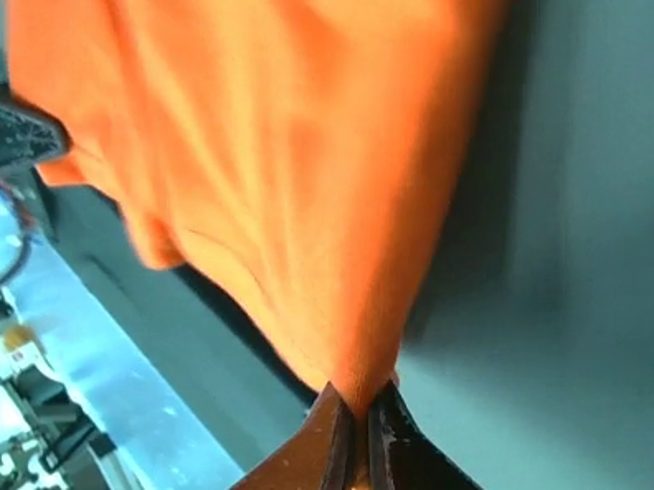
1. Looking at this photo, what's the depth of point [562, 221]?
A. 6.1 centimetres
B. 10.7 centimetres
B
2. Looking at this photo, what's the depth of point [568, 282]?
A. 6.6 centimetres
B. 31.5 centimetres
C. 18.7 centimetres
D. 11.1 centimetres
D
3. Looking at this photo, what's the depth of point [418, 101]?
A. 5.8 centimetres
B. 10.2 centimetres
B
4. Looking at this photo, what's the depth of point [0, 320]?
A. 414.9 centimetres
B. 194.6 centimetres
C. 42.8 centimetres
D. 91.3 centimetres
D
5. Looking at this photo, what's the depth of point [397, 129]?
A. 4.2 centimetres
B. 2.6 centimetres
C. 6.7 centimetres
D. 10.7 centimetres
D
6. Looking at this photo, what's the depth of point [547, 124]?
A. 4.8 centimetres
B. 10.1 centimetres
B
